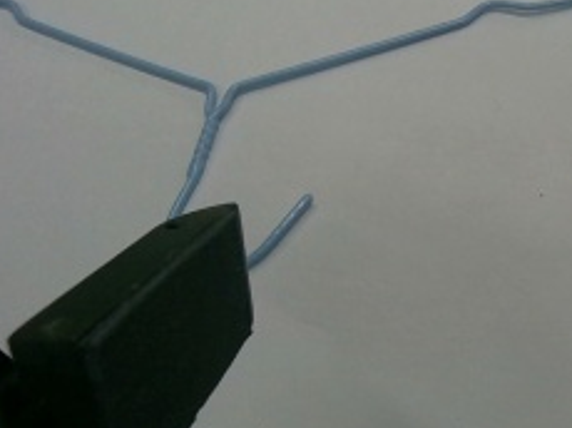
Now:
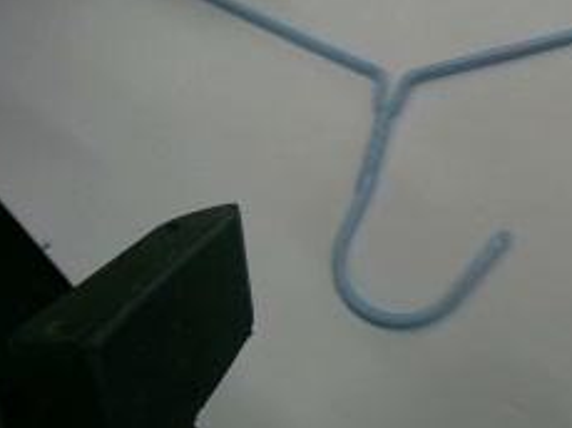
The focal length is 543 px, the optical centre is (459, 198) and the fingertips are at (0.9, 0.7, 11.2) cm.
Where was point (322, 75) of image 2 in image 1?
[159, 92]
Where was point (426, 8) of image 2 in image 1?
[251, 36]
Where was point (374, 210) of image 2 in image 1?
[202, 189]
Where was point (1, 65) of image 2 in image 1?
out of view
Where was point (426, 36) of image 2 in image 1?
[250, 56]
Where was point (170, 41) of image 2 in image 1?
[22, 73]
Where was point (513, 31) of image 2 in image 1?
[323, 49]
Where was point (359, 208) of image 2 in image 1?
[190, 188]
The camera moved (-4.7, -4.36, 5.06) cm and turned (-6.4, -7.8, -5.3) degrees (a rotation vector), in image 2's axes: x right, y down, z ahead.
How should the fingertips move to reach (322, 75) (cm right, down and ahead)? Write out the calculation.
Match in image 1: (159, 92)
Lens distortion: small
With the camera's turn undone = (159, 92) rotated by (6.4, 7.8, 5.3) degrees = (255, 13)
Shift in x = 255 - 322 = -67 px
Pixels from centre = 255 - 459 = -204 px
Depth = (focal length × move right - pixels from centre × move ahead) / shift = (543 × (-4.7) - (-204) × 5.06) / (-67) = (-2552.1 - (-1032.24)) / (-67) = -1519.86 / (-67) = 22.7 cm
Right of the camera = (x - centre x) × depth / focal length = (322 - 459) × 22.7 / 543 = -5.7 cm
Down from the camera = (y - centre y) × depth / focal length = (75 - 198) × 22.7 / 543 = -5.1 cm
From the fingertips = (right, down, depth) - fingertips = (-5.7, -5.1, 22.7) - (0.9, 0.7, 11.2) = (-6.6, -5.8, 11.5) cm
Between the fingers? no
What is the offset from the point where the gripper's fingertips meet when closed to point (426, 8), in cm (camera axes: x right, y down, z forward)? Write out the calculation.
Match in image 1: (251, 36)
Lens distortion: small
With the camera's turn undone = (251, 36) rotated by (6.4, 7.8, 5.3) degrees = (344, -40)
Shift in x = 344 - 426 = -82 px
Pixels from centre = 344 - 459 = -115 px
Depth = (focal length × move right - pixels from centre × move ahead) / shift = (543 × (-4.7) - (-115) × 5.06) / (-82) = (-2552.1 - (-581.9)) / (-82) = -1970.2 / (-82) = 24.0 cm
Right of the camera = (x - centre x) × depth / focal length = (426 - 459) × 24.0 / 543 = -1.5 cm
Down from the camera = (y - centre y) × depth / focal length = (8 - 198) × 24.0 / 543 = -8.4 cm
From the fingertips = (right, down, depth) - fingertips = (-1.5, -8.4, 24.0) - (0.9, 0.7, 11.2) = (-2.4, -9.1, 12.8) cm
Between the fingers? no
